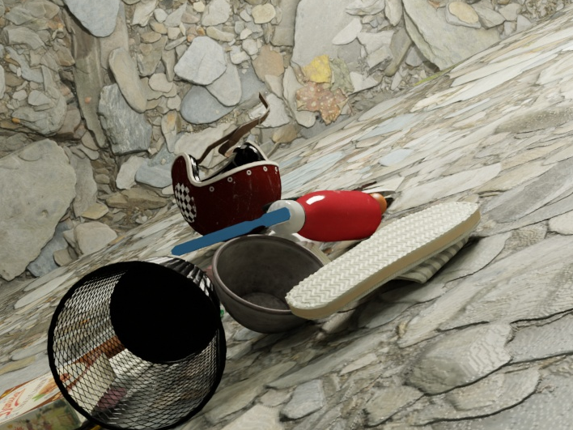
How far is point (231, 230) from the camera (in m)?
0.928
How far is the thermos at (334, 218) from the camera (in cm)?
102.8
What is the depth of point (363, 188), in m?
1.148
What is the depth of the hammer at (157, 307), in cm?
104.9
